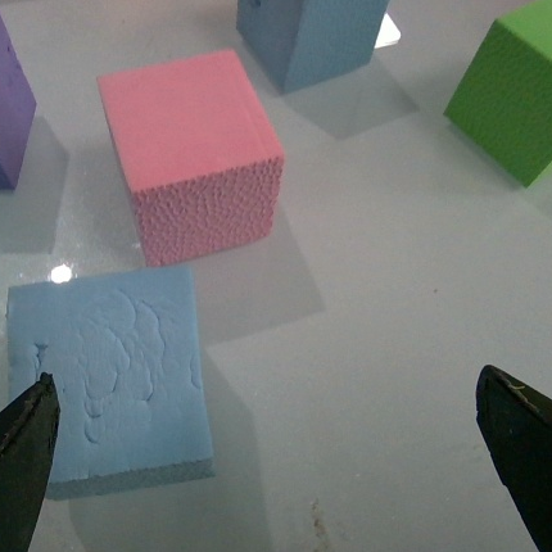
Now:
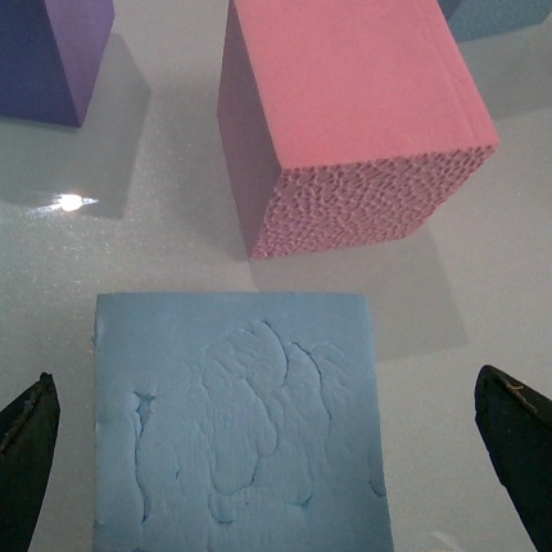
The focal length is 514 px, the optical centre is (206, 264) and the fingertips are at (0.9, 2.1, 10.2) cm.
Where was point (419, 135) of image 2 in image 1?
[226, 156]
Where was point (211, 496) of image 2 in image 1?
[86, 401]
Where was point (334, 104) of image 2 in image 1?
[167, 144]
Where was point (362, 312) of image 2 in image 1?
[186, 276]
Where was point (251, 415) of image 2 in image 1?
[112, 349]
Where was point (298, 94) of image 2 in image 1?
[142, 141]
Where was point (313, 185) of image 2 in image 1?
[161, 201]
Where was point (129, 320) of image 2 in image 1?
[29, 300]
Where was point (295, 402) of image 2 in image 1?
[142, 337]
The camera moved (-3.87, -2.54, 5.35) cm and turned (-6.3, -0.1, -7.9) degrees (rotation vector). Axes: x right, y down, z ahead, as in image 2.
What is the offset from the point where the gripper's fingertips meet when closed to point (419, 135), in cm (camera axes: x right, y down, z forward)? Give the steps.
Same point in image 1: (226, 156)
Lens distortion: small
Corrected for the turn = (226, 156) rotated by (6.3, 0.1, 7.9) degrees = (247, 100)
Disparity in x = 247 - 419 = -172 px
Pixels from centre = 247 - 206 = 41 px
Depth = (focal length · move right - pixels from centre · move ahead) / disparity = (514 · (-3.87) - 41 · 5.35) / (-172) = (-1989.18 - 219.35) / (-172) = -2208.53 / (-172) = 12.8 cm
Right of the camera = (x - centre x) · depth / focal length = (419 - 206) · 12.8 / 514 = 5.3 cm
Down from the camera = (y - centre y) · depth / focal length = (135 - 264) · 12.8 / 514 = -3.2 cm
Offset = (right, down, depth) - fingertips = (5.3, -3.2, 12.8) - (0.9, 2.1, 10.2) = (4.4, -5.3, 2.6) cm
Between the fingers? no
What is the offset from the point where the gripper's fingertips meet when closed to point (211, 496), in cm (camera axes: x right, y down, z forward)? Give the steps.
Same point in image 1: (86, 401)
Lens distortion: small
Corrected for the turn = (86, 401) rotated by (6.3, 0.1, 7.9) degrees = (76, 325)
Disparity in y = 325 - 496 = -171 px
Pixels from centre = 325 - 264 = 61 px
Depth = (focal length · move down - pixels from centre · move ahead) / disparity = (514 · (-2.54) - 61 · 5.35) / (-171) = (-1305.56 - 326.35) / (-171) = -1631.91 / (-171) = 9.5 cm
Right of the camera = (x - centre x) · depth / focal length = (211 - 206) · 9.5 / 514 = 0.1 cm
Down from the camera = (y - centre y) · depth / focal length = (496 - 264) · 9.5 / 514 = 4.3 cm
Offset = (right, down, depth) - fingertips = (0.1, 4.3, 9.5) - (0.9, 2.1, 10.2) = (-0.8, 2.2, -0.7) cm
Between the fingers? maybe
